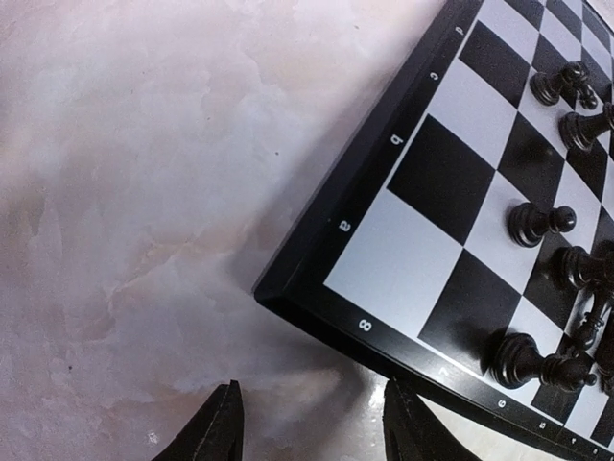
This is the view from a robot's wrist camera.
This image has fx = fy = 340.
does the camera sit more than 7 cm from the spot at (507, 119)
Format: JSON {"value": true}
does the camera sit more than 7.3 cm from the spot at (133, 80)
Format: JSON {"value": true}
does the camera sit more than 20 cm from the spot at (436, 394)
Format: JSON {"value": false}
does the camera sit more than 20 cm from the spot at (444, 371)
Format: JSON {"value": false}
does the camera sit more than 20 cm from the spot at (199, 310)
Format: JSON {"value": false}
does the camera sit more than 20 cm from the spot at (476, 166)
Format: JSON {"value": false}
